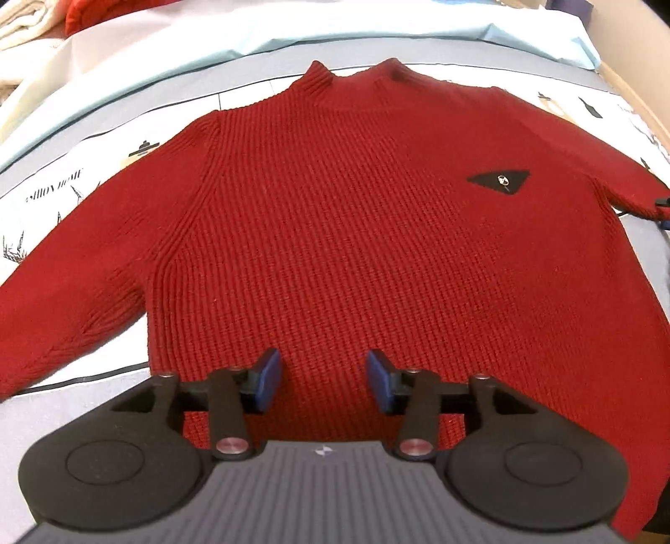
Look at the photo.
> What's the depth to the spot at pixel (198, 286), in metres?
about 0.210 m
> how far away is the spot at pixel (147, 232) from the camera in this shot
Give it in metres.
about 0.229 m
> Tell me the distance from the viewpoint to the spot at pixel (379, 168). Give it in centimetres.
about 25.7 cm
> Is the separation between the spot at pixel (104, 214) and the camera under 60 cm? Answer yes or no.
yes
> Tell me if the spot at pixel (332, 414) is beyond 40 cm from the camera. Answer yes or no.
no
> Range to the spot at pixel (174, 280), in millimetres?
about 210 mm
